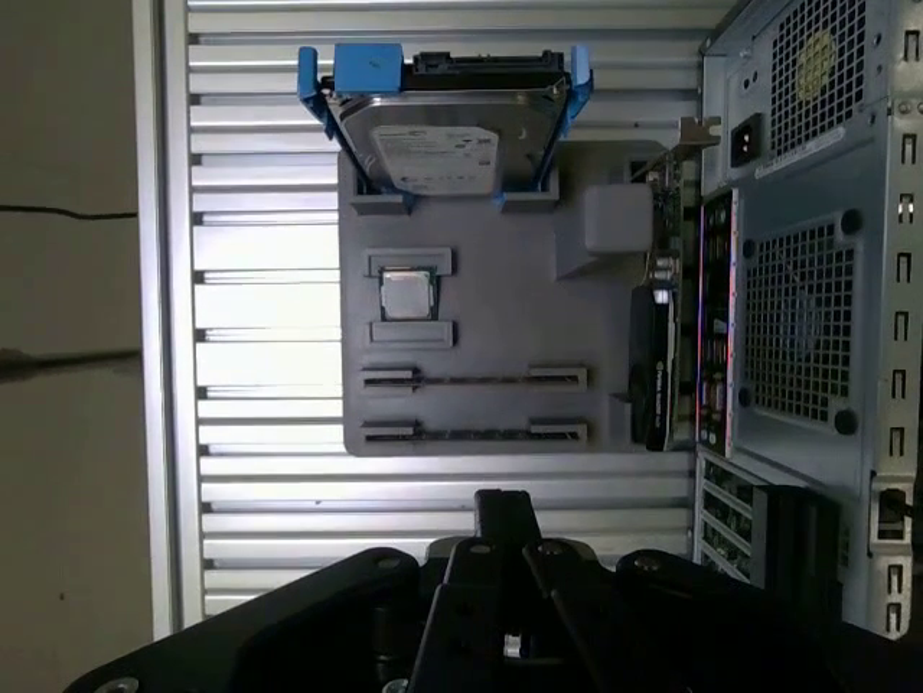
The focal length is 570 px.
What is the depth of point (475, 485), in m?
0.390
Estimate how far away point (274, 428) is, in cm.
38.9
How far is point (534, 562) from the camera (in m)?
0.114
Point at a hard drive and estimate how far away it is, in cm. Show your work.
Pixel: (437, 126)
Edges: (318, 117), (570, 123)
Apparent size = √((570 − 318)² + (123 − 117)²) = 252 px
Physical size ≈ 11.2 cm
Depth = focal length × physical size / apparent size = 570 × 11.2 / 252 = 25.3 cm
